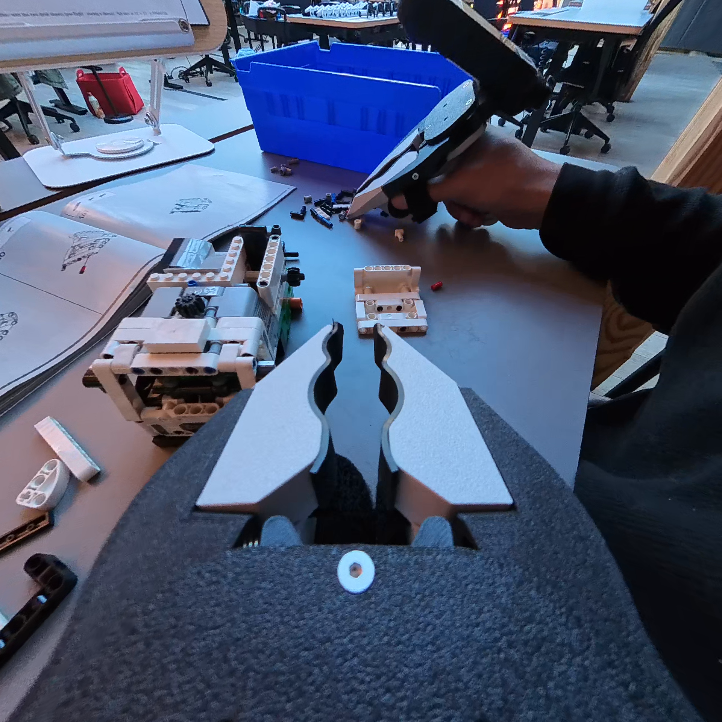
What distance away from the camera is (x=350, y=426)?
190mm

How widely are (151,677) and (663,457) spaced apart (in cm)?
21.5

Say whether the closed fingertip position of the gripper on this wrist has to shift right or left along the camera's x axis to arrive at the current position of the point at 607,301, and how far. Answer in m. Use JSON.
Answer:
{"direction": "right", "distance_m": 0.577}

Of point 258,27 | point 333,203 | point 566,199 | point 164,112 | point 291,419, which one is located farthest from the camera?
point 164,112

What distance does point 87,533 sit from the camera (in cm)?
15.2

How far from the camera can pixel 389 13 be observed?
2.770m

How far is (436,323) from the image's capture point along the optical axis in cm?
24.7

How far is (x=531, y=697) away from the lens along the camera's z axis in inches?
1.50

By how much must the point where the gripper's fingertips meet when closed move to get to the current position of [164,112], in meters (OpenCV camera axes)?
(-1.900, -2.396, 2.783)

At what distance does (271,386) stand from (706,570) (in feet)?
0.600

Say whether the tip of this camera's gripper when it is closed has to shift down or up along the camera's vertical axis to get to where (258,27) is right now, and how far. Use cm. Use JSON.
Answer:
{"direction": "up", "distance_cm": 239.8}

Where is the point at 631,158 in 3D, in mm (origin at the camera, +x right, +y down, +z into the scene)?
(2193, -1640, 2458)

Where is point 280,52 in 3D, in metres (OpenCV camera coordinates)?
(-0.117, -0.451, 0.443)

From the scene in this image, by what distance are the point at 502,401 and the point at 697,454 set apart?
0.089 meters

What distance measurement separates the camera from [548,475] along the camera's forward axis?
7.0 cm

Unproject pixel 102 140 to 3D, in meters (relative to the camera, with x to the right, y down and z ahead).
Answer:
(-0.402, -0.343, 0.470)

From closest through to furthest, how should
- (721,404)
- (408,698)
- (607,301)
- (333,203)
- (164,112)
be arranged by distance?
1. (408,698)
2. (721,404)
3. (333,203)
4. (607,301)
5. (164,112)

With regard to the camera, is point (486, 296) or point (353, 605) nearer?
point (353, 605)

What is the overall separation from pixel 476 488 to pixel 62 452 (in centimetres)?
21.8

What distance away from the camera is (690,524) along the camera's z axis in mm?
133

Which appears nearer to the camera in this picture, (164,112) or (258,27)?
(258,27)

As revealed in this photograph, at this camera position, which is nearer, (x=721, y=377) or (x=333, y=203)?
(x=721, y=377)

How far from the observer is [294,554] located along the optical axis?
0.052 metres

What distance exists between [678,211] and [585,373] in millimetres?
154

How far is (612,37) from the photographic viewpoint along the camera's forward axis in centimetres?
199.8

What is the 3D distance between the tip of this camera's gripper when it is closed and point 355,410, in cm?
6.4

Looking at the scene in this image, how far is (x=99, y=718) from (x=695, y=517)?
205 mm
